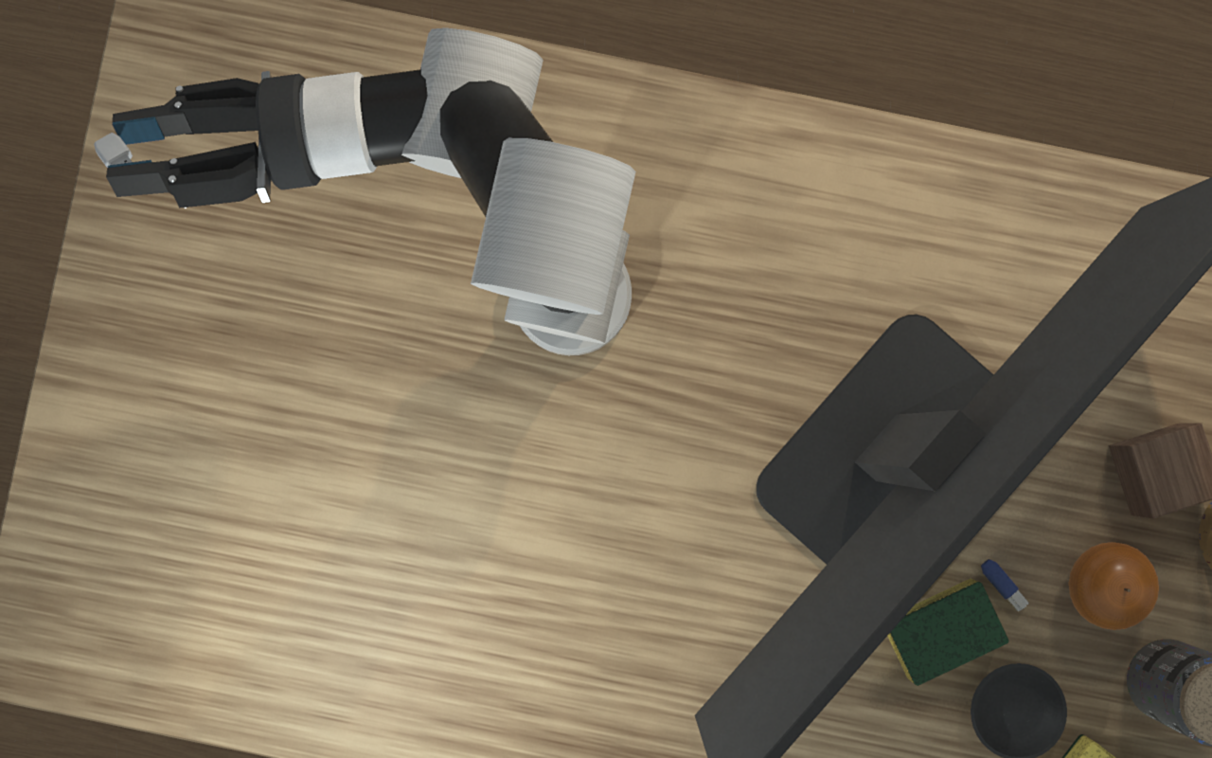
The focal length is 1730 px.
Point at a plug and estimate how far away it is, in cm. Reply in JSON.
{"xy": [1004, 584], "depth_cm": 149.6}
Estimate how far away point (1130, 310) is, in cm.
113.6
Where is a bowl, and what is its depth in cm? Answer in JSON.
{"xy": [1019, 712], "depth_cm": 150.1}
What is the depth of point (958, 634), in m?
1.469
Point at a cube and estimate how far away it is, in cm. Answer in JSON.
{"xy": [1165, 469], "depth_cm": 144.8}
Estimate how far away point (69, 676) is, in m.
1.507
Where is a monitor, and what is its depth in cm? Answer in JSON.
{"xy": [935, 466], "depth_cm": 123.2}
